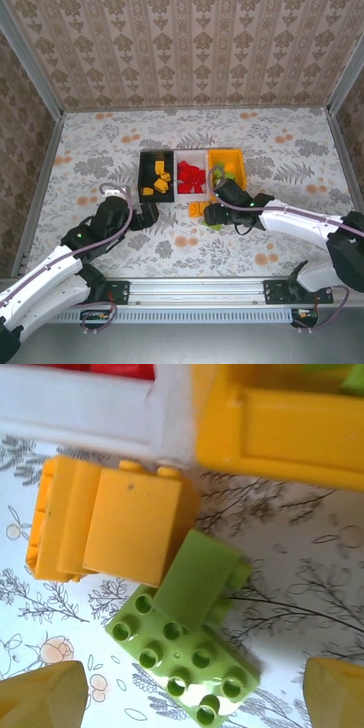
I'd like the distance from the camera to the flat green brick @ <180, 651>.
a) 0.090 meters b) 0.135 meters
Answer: b
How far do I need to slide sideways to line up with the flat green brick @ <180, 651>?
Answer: left 0.005 meters
